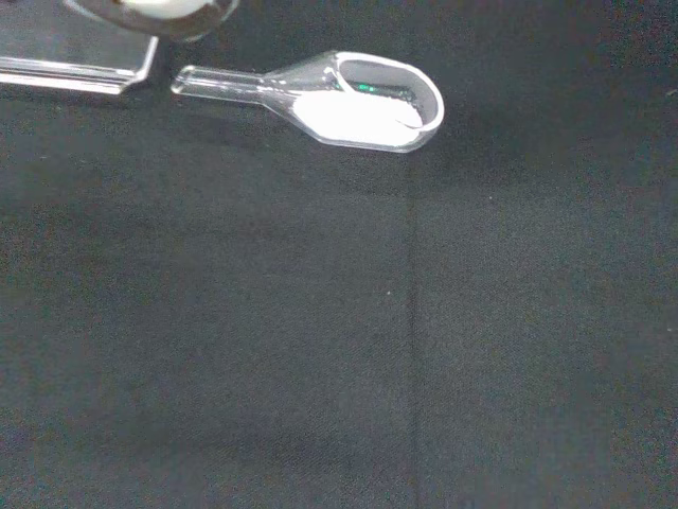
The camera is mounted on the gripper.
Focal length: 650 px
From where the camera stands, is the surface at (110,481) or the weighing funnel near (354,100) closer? the surface at (110,481)
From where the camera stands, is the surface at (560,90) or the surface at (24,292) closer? the surface at (24,292)
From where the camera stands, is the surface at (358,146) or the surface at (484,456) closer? the surface at (484,456)
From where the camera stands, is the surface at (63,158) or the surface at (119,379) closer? the surface at (119,379)
